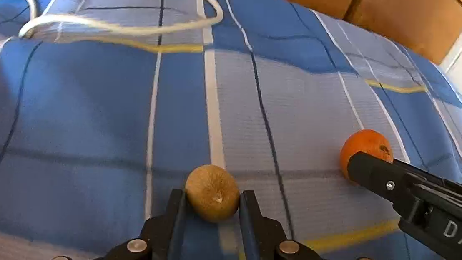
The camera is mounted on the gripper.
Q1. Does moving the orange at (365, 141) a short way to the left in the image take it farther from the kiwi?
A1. no

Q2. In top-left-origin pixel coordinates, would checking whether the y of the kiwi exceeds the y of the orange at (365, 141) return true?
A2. yes

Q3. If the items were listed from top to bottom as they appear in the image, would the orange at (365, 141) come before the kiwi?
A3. yes

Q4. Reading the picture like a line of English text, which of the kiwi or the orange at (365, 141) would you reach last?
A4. the orange

